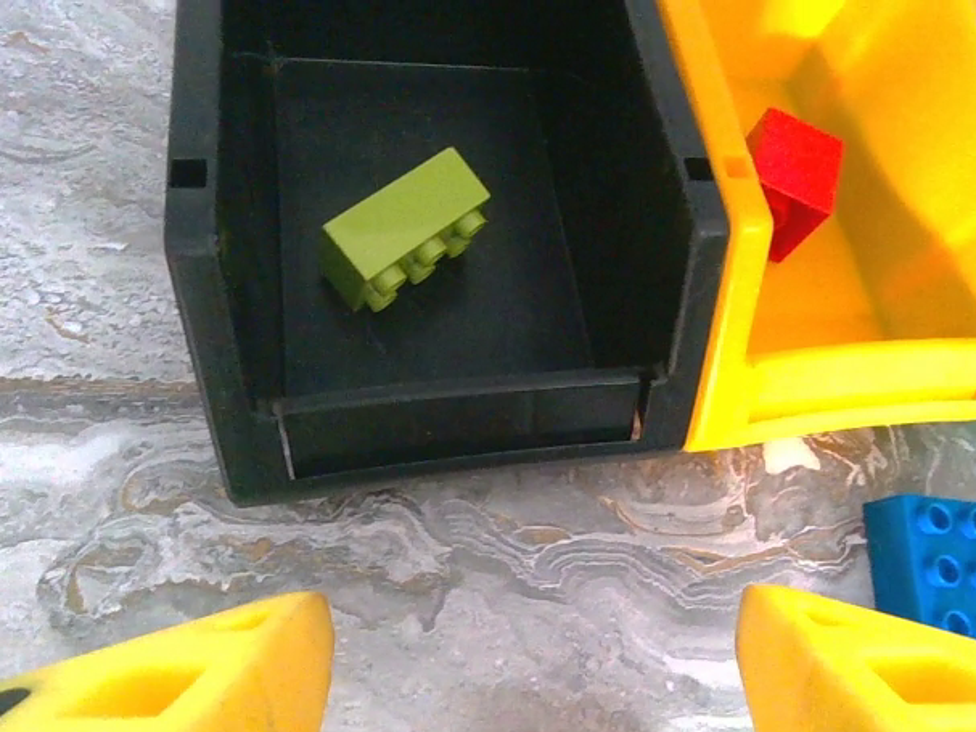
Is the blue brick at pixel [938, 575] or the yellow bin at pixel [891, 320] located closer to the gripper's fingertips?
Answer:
the blue brick
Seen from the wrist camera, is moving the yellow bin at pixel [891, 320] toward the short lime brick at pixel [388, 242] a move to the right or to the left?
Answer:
left
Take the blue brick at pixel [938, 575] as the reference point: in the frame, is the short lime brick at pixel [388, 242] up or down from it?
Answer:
up
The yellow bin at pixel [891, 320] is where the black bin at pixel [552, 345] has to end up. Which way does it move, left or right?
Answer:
right
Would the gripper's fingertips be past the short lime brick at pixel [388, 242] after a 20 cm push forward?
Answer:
yes
